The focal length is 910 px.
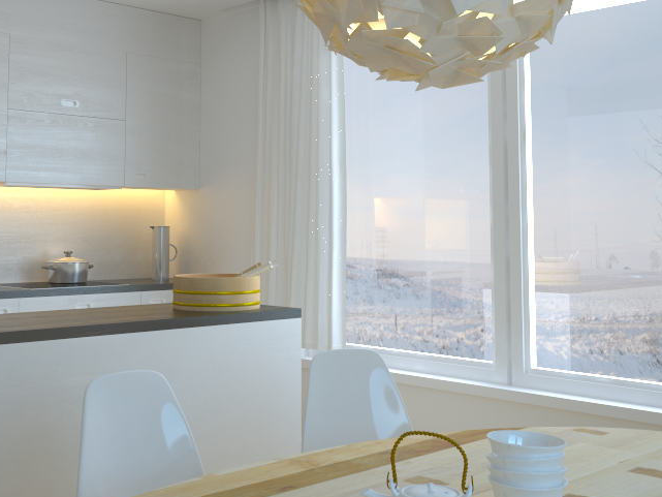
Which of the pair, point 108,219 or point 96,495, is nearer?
point 96,495

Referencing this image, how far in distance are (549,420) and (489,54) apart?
286 cm

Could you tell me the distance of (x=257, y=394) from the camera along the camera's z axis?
3797 millimetres

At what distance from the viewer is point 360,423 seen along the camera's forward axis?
3022 millimetres

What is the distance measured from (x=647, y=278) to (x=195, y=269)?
3.03 meters

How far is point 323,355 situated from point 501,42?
1487mm

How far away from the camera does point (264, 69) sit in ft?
18.2

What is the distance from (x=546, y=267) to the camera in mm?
4428

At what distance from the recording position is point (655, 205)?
4063mm

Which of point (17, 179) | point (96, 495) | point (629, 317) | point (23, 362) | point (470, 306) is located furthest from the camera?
point (17, 179)

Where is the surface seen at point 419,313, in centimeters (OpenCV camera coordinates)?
(47, 34, 495)

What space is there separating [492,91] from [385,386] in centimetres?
203

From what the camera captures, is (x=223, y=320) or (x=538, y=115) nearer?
(x=223, y=320)

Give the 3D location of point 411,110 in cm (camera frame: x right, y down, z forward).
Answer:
(44, -75, 496)

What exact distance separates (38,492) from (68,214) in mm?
2977

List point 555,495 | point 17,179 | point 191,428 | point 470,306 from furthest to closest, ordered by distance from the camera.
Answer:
point 17,179
point 470,306
point 191,428
point 555,495

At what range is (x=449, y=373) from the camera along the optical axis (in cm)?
479

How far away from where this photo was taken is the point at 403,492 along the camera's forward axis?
5.47 ft

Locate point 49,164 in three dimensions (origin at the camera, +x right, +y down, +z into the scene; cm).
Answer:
(-165, -49, 525)

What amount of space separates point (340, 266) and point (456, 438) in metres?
2.63

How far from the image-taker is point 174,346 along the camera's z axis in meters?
3.48

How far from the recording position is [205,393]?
3.59m

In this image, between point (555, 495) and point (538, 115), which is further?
point (538, 115)
